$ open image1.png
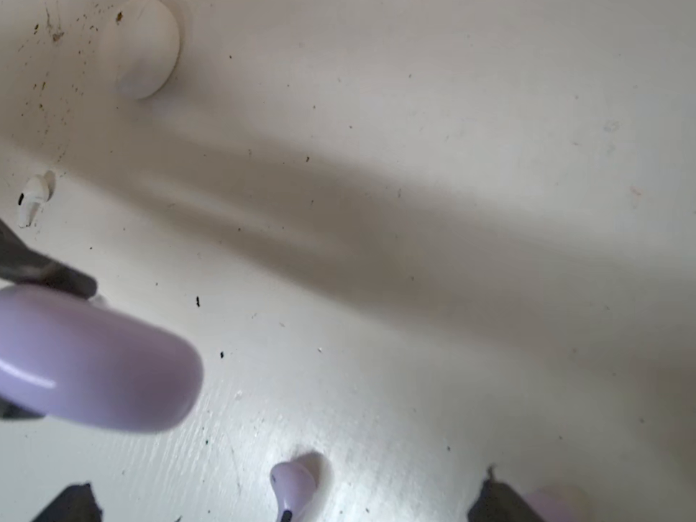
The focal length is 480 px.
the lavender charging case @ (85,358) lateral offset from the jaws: 1.4 in left
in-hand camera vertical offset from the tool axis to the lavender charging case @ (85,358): 1.1 in up
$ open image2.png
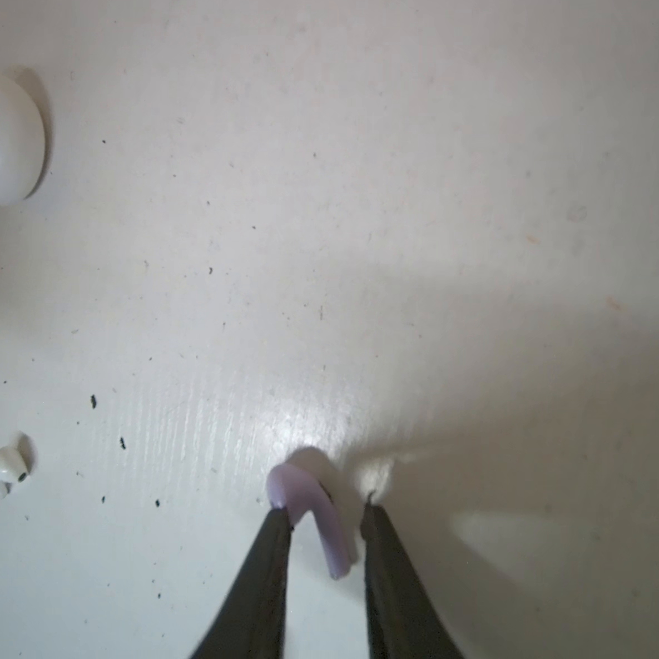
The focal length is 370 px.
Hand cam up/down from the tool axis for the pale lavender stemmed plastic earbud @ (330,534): Down
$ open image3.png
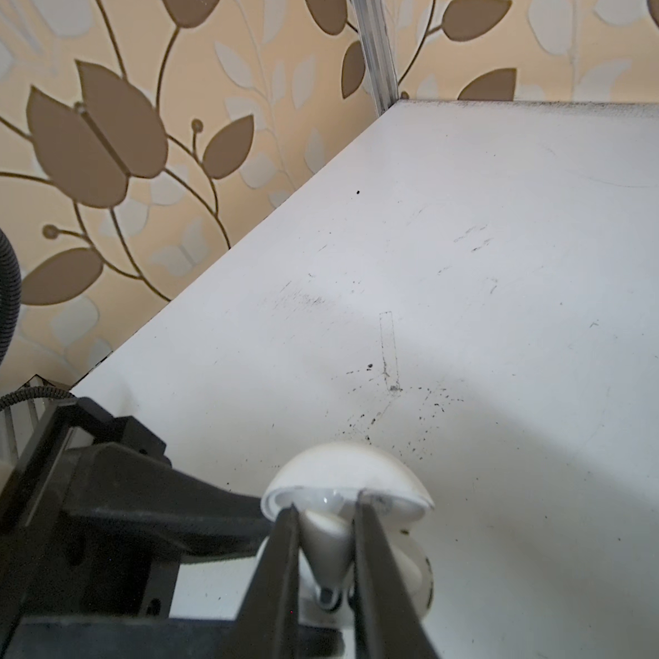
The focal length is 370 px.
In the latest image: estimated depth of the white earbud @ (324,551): 3.6 in
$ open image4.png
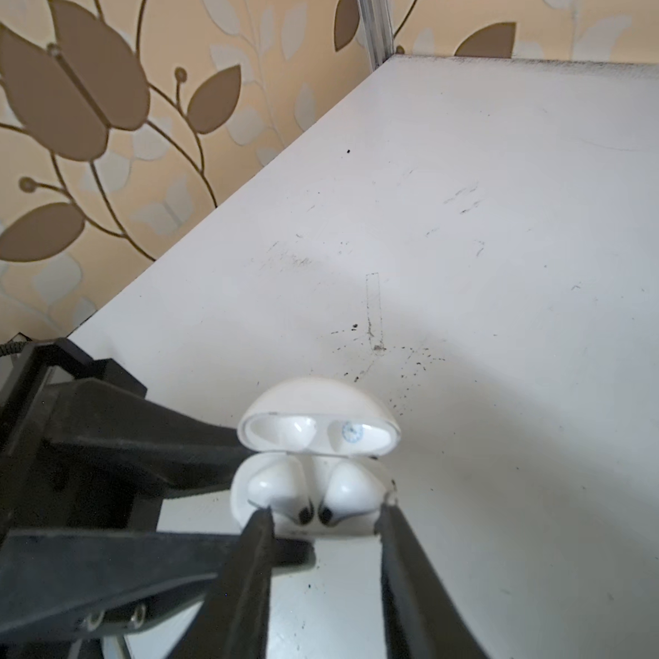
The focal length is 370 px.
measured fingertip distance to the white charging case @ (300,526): 0.4 in
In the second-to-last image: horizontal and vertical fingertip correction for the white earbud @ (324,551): 0.0 in right / 0.1 in down
